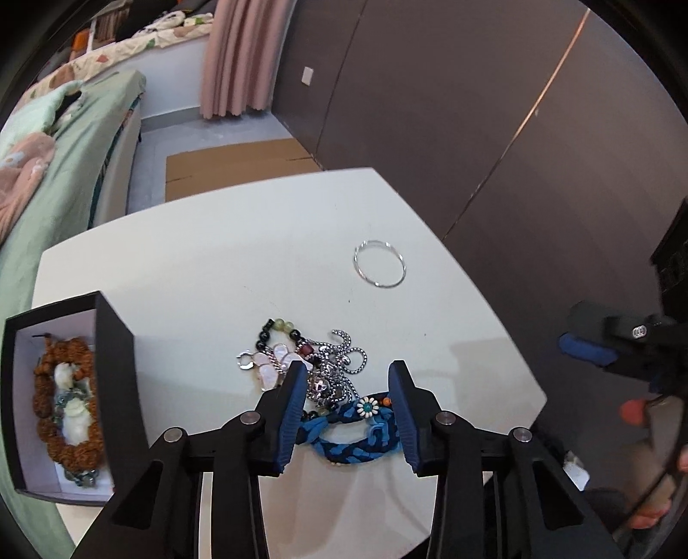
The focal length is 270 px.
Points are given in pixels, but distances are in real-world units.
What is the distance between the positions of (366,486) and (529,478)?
0.12 metres

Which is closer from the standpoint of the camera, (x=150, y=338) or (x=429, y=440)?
(x=429, y=440)

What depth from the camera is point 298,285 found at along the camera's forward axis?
208 mm

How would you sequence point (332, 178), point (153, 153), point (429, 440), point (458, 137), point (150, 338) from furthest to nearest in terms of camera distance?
point (153, 153) → point (458, 137) → point (332, 178) → point (150, 338) → point (429, 440)

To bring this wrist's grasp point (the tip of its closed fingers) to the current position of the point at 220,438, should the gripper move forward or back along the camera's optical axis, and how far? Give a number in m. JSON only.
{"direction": "back", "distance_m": 0.068}

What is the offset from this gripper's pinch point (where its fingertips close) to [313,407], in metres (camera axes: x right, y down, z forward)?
(-0.021, 0.035, 0.029)

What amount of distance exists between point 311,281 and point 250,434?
156mm

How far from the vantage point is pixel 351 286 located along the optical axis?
8.72 inches

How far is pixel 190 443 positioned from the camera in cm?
6.2

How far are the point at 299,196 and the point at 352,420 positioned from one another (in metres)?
0.22

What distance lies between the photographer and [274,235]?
0.23 m

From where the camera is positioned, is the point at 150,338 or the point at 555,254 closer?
the point at 150,338

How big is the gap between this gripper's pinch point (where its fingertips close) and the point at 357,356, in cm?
6.0

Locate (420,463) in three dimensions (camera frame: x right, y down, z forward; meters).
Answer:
(0.021, 0.046, 0.062)

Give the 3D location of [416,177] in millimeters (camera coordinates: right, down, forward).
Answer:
(200, -347, 682)

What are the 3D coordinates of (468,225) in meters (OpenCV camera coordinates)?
(0.306, -0.183, 0.595)

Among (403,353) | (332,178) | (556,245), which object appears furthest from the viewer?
(556,245)

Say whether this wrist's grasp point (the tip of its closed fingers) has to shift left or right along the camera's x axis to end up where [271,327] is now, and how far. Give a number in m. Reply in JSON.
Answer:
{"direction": "left", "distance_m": 0.052}

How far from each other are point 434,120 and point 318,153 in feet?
2.12

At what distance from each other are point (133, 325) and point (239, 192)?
0.556 ft

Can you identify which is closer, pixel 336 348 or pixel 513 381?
pixel 336 348

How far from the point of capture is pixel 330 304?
8.15 inches

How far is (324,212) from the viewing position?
260 mm

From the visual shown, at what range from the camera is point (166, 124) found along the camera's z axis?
1.02 metres

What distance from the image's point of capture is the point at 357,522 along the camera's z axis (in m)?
0.12

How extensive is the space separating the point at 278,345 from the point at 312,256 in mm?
87

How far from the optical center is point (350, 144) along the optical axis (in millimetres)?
861
